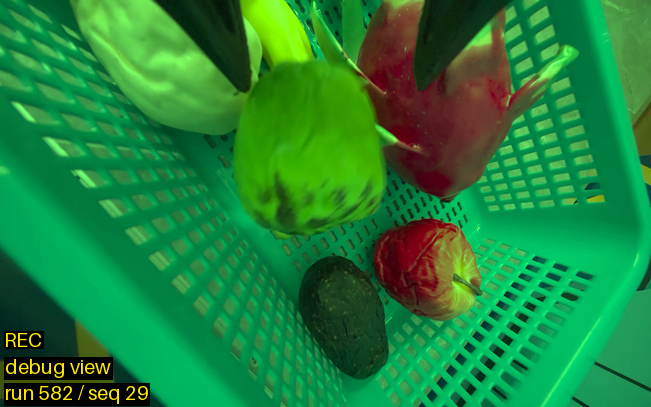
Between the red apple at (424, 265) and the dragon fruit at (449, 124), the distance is 0.081 m.
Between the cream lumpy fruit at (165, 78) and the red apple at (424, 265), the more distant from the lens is the red apple.
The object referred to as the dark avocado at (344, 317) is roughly 0.081 m long.
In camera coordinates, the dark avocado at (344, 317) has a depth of 0.139 m.
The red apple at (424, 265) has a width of 0.067 m.
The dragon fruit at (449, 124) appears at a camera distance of 0.120 m.
